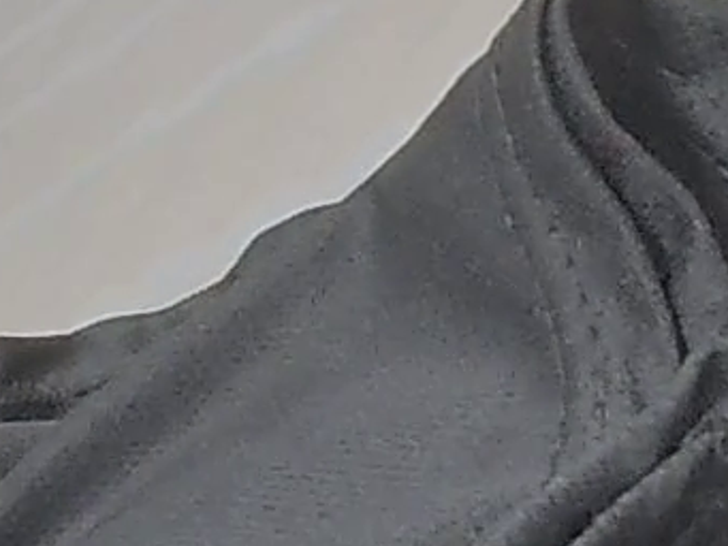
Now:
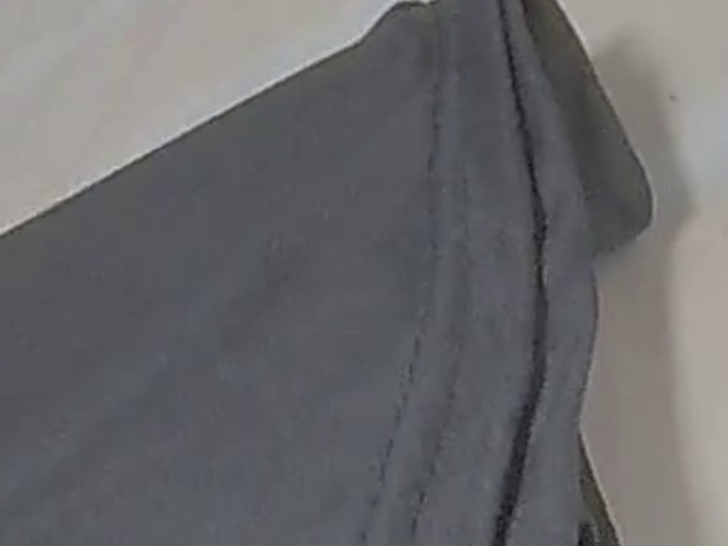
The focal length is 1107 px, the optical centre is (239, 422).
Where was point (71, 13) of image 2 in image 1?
out of view
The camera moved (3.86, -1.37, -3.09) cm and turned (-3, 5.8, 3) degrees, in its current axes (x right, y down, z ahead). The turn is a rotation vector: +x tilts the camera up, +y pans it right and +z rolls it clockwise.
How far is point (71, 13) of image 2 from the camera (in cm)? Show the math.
Same point in image 1: out of view, so can't triangulate
Estimated depth ≈ 31.2 cm
